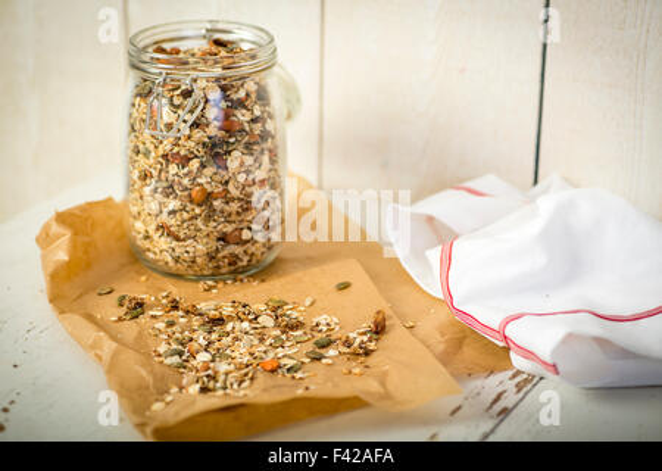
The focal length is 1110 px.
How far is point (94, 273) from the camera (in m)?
0.77
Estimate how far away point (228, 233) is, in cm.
74.7
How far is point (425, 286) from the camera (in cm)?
75.5
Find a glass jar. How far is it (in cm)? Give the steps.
Pixel: (208, 147)
Edge pixels: (205, 277), (208, 21)
Span in the image = sqrt((208 - 205)**2 + (277 - 21)**2) = 256 px
Physical span ~ 17.0 cm
Depth = focal length * physical span / span in the image = 1110 * 17.0 / 256 = 73.7 cm
